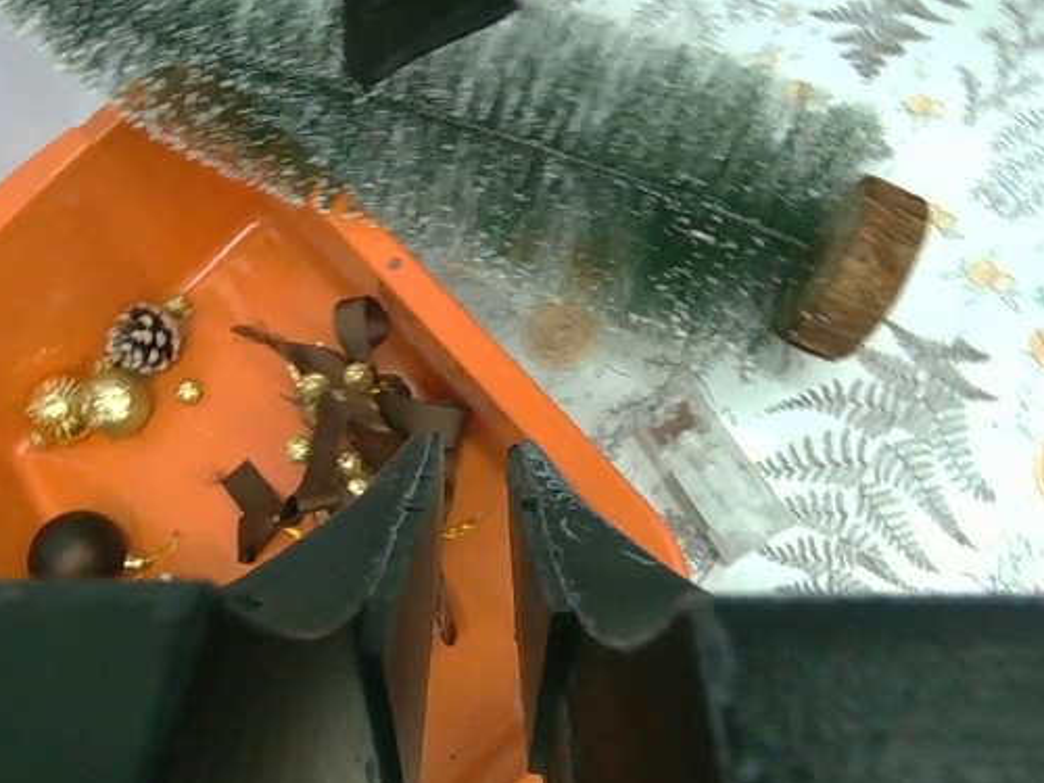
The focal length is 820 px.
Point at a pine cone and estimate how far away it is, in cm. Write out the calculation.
Location: (143, 343)
Endpoints: (115, 325), (179, 357)
Size in pixels = sqrt((179 - 115)^2 + (357 - 325)^2) = 72 px
Real size: about 3.8 cm
Distance = focal length * real size / size in pixels = 820 * 3.8 / 72 = 43.3 cm
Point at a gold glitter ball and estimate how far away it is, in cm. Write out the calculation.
Location: (120, 401)
Endpoints: (86, 402), (153, 402)
Size in pixels = 153 - 86 = 67 px
Real size: about 3.5 cm
Distance = focal length * real size / size in pixels = 820 * 3.5 / 67 = 42.8 cm
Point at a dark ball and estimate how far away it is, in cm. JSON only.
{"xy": [78, 543], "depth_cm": 41.0}
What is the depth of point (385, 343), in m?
0.413
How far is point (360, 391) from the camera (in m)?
0.373
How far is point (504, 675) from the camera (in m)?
0.371
